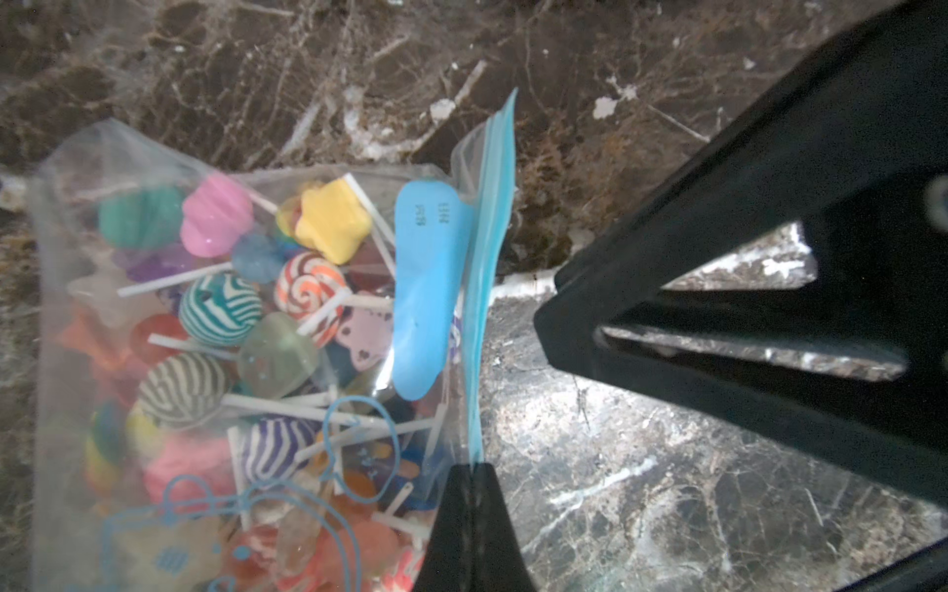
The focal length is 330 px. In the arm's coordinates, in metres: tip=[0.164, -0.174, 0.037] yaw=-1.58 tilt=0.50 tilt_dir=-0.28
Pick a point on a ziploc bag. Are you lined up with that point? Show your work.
Ziploc bag: pixel (182, 243)
Going straight down, the gripper lands at: (458, 440)
Offset right in the picture: about -0.080 m
Offset up in the picture: about 0.065 m
Picture right, in the arm's axes = (cos(yaw), sin(yaw)) = (cos(-1.58), sin(-1.58)) = (-0.009, -1.000)
Picture up, in the arm's axes = (-sin(yaw), cos(yaw)) = (1.000, -0.009)
Move = offset right * picture right + offset up * picture up = -0.080 * (-0.009, -1.000) + 0.065 * (1.000, -0.009) = (0.066, 0.079) m
New position = tip + move = (0.164, -0.174) + (0.066, 0.079) = (0.230, -0.095) m
Distance to move = sqrt(0.066^2 + 0.079^2) = 0.103 m
Lined up (within 0.02 m)? 0.103 >= 0.02, so no
